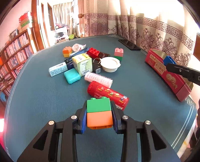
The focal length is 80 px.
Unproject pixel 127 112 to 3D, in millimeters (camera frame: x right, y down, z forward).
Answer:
(63, 65, 152)

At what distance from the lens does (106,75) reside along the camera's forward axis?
23.2cm

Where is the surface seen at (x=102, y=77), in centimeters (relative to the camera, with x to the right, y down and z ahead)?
(1.0, -1.4, 19.1)

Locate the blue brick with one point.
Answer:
[169, 60]

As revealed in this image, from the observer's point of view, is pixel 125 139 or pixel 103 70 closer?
pixel 125 139

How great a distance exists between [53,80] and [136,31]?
0.55 meters

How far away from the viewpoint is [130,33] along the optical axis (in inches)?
16.75

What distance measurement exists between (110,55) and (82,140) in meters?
0.29

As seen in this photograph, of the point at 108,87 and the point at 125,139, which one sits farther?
the point at 108,87

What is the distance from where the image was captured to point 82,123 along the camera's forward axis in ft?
0.24

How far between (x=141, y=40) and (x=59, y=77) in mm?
521

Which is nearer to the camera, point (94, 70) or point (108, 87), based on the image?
point (108, 87)

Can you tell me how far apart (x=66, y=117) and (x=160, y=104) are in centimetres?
24.0

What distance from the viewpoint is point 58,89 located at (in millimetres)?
198

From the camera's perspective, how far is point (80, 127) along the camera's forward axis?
2.59 inches

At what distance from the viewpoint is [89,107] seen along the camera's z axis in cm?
9.7

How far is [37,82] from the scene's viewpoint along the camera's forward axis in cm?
21.7

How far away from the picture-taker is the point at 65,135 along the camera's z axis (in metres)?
0.05
